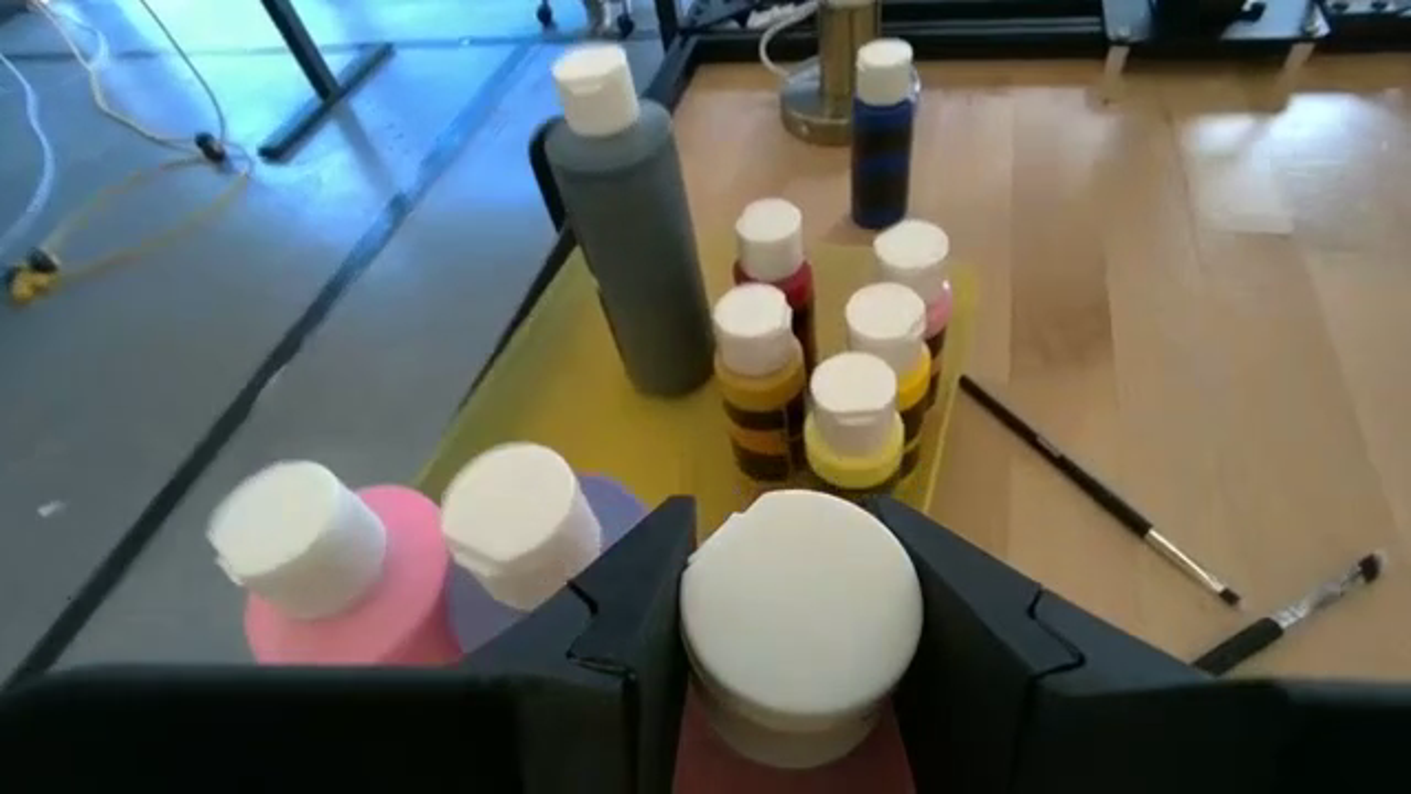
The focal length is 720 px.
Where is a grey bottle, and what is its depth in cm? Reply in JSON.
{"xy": [629, 221], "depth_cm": 27.8}
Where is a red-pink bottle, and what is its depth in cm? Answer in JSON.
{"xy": [799, 607], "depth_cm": 7.9}
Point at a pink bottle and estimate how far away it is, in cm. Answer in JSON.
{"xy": [309, 561], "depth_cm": 14.3}
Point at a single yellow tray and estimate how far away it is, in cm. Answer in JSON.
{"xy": [512, 378], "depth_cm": 33.0}
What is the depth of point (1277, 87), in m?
0.455
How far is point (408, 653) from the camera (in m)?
0.154
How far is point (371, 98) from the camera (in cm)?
248.8
